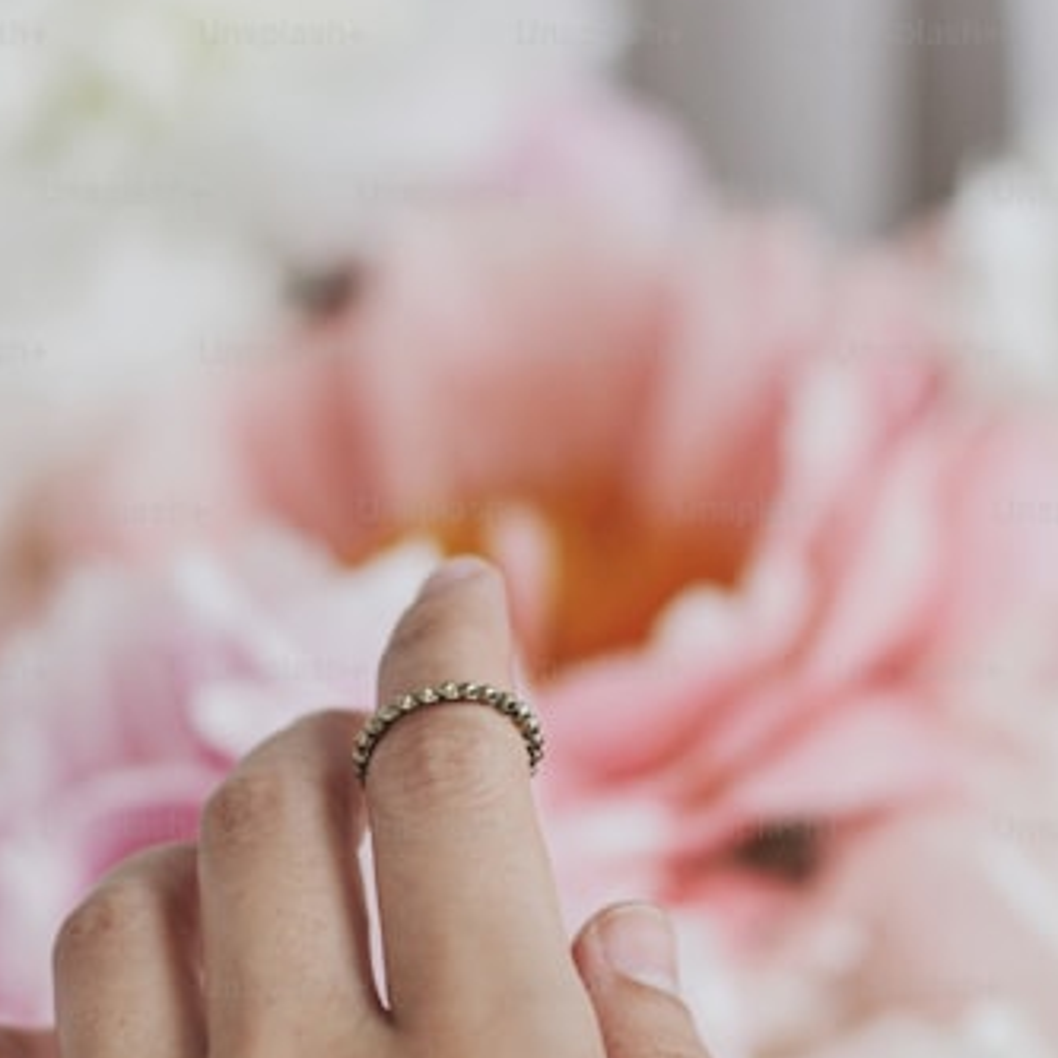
**Question:** What's the z-distance of the thin band ring located at (446, 700) from the camera? Use centimeters.
**Answer:** 43 centimeters

**Question:** Which sits in front relative to the camera, the surface at (1018, 929) or the surface at (322, 805)?
**Answer:** the surface at (322, 805)

**Question:** What depth does the camera see the white peony located at (157, 55) at? Use centimeters.
**Answer:** 59 centimeters

**Question:** How far is the surface at (39, 220) from me, looking through this camera? Use centimeters.
**Answer:** 58 centimeters

**Question:** Can you tell how far the surface at (687, 544) is from the camera? Use centimeters.
**Answer:** 55 centimeters

